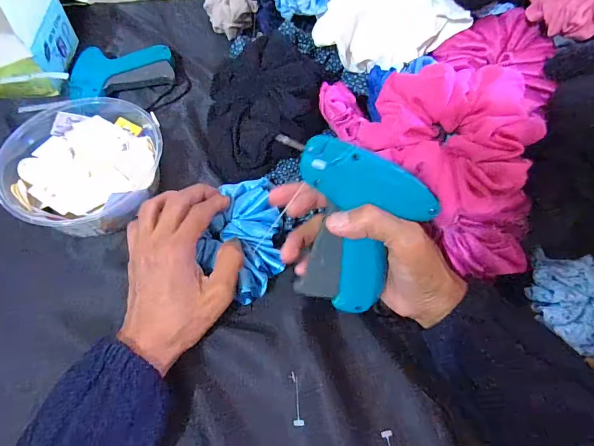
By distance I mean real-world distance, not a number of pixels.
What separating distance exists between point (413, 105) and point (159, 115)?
30.6 cm

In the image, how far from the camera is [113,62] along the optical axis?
1.500ft

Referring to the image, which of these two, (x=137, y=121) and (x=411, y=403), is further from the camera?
(x=137, y=121)

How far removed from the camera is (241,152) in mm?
376

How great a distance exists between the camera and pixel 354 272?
0.295m

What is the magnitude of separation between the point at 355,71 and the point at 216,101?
15.4 cm

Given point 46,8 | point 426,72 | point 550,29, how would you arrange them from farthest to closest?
point 46,8
point 550,29
point 426,72

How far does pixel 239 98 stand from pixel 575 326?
339 mm

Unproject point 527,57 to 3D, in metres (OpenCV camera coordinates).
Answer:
(0.198, -0.143, 0.326)

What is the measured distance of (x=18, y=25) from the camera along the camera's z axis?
1.250ft

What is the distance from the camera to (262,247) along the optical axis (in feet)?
1.134

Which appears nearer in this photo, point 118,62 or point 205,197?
point 205,197

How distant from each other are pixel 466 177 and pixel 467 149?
1.9 cm

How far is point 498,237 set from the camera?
28.9cm

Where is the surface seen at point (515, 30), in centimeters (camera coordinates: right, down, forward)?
(19.3, -17.1, 33.3)

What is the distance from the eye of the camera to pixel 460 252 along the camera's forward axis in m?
0.311

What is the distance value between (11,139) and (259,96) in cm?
23.6

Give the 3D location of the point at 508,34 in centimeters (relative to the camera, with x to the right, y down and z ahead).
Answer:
(18.7, -16.8, 33.5)

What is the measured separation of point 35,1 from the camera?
40.9 cm

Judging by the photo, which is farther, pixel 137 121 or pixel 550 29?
pixel 137 121

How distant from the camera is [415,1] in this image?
34.7cm

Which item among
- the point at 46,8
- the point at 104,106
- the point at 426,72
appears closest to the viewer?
the point at 426,72

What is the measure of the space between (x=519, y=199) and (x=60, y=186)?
0.382 meters
